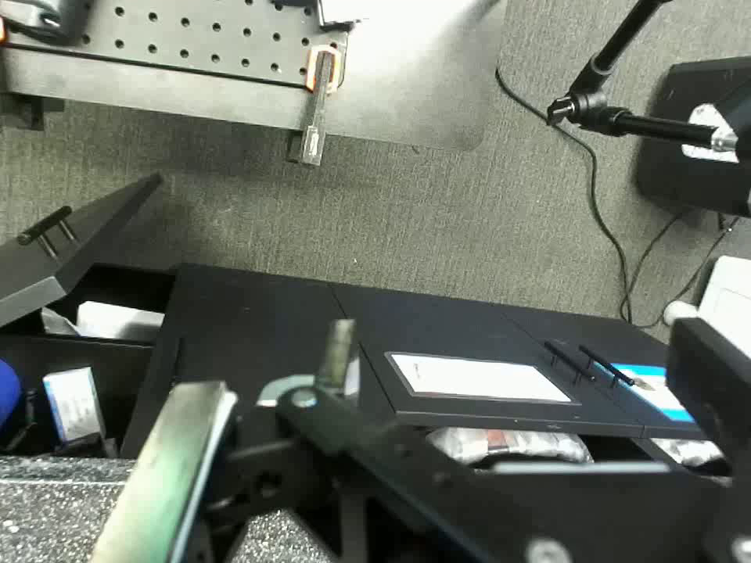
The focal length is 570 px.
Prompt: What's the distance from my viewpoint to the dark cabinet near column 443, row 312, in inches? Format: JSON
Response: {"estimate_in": 45.9}

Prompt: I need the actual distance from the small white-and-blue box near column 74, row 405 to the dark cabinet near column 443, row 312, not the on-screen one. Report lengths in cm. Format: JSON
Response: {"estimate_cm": 65.5}

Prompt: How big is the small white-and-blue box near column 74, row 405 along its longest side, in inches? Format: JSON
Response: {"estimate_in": 4.5}

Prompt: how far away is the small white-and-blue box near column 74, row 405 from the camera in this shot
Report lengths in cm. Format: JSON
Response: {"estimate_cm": 81.3}

